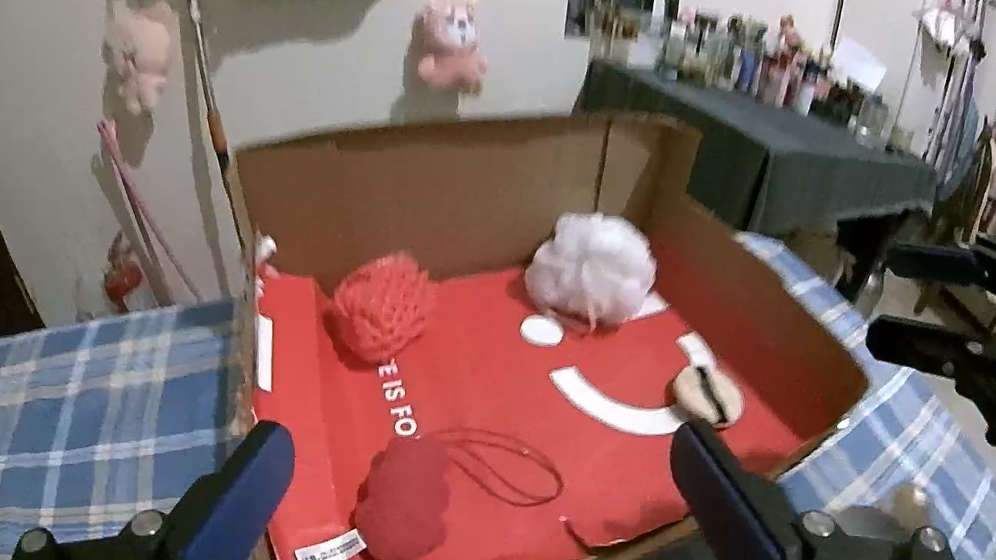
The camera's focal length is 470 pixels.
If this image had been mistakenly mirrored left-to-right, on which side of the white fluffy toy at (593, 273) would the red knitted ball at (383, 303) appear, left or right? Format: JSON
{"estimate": "right"}
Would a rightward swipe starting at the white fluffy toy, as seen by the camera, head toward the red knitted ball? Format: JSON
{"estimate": "no"}
